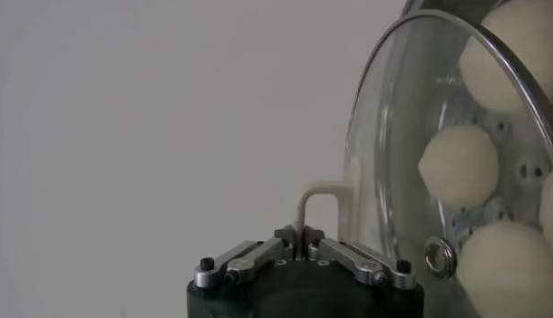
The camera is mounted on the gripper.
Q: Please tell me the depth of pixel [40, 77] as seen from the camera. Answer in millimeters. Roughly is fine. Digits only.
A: 531
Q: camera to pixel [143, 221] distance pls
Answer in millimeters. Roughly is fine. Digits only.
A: 527
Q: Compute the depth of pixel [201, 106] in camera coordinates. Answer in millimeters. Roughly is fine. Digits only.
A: 519
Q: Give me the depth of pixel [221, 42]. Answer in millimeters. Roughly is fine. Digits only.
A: 516
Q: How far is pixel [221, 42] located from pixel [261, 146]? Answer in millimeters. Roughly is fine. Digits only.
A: 192
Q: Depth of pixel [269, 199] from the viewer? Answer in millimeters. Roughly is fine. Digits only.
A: 515
